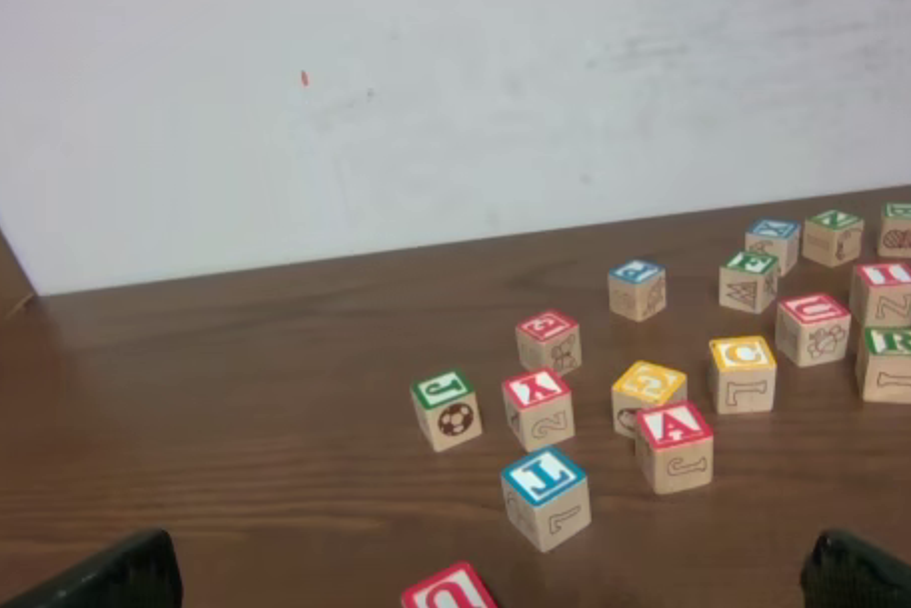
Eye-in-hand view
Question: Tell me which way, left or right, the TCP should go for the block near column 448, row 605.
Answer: Left.

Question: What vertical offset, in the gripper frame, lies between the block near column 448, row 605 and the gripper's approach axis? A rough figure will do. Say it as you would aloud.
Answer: Thirteen centimetres down.

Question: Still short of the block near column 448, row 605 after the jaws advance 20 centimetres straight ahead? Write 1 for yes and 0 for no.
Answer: 0

